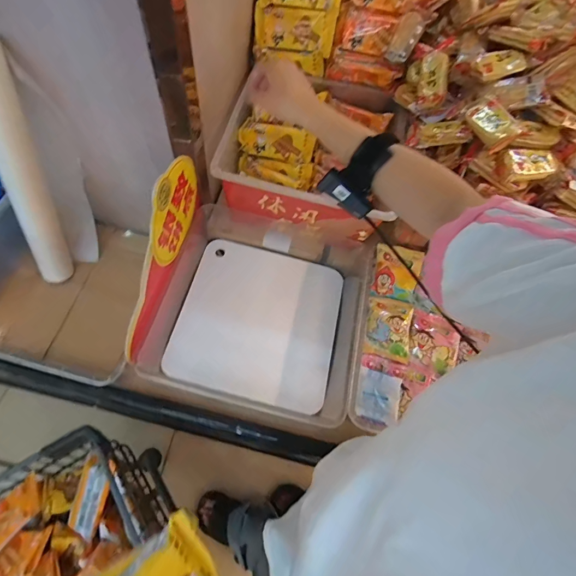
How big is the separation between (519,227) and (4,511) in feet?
2.620

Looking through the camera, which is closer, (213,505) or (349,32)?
(349,32)

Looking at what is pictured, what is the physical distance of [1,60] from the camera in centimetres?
40.2

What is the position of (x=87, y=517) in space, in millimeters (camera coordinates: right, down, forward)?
(-330, 376, 588)

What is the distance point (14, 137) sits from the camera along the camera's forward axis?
0.469 m

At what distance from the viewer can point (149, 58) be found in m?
0.390

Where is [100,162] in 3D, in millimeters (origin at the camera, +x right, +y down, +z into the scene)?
(-312, -209, 562)

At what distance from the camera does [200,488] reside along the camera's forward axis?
3.867ft

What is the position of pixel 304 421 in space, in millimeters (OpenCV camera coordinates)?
(21, 175, 485)

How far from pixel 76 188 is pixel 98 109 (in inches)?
7.01

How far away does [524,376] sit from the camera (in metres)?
0.218

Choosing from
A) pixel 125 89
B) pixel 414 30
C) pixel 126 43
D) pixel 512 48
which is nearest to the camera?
pixel 126 43

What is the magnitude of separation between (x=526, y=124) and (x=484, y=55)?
11.8 centimetres

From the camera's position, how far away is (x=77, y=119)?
0.490 meters

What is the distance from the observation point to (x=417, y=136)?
21.73 inches

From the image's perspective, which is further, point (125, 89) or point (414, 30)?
point (414, 30)

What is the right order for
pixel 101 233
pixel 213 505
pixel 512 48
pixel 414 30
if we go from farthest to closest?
1. pixel 213 505
2. pixel 101 233
3. pixel 414 30
4. pixel 512 48

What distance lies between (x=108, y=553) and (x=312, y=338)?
0.452 m

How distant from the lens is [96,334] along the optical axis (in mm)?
709

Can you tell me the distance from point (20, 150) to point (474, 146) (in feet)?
2.135

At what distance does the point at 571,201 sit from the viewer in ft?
1.688

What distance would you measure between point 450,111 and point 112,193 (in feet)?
1.913

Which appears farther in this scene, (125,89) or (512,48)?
(512,48)
